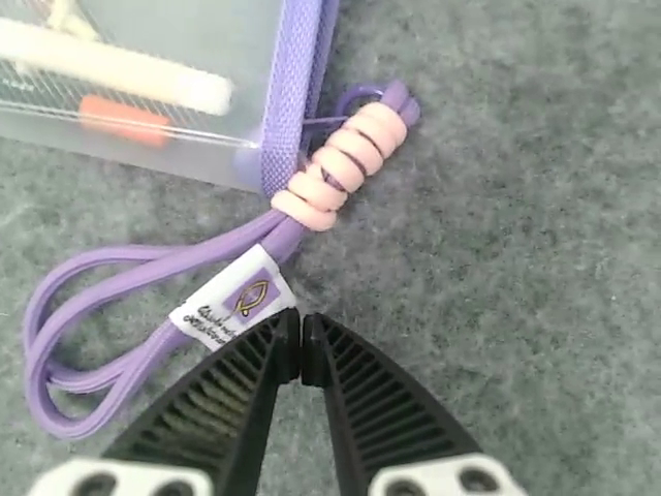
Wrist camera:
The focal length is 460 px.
Q: Distance of the surface at (x=182, y=153) from camera < 0.07 m?
A: No.
Q: Could you estimate how far the surface at (x=485, y=34) is from the camera, in m?
A: Roughly 0.151 m from the viewpoint.
Q: Range to the surface at (x=81, y=286), in m?
A: The camera is 0.137 m from the surface at (x=81, y=286).
Q: is the surface at (x=20, y=406) closer than 0.06 m to the camera
A: No.
Q: How much distance separates the camera from the surface at (x=290, y=192), in m?
A: Its depth is about 0.126 m.
Q: Find the distance between the surface at (x=454, y=287) and the camera. I need it in m.
A: Estimated at 0.139 m.
Q: Checking: how far is the surface at (x=491, y=141) from my camera right now, in m?
A: That's 0.145 m.
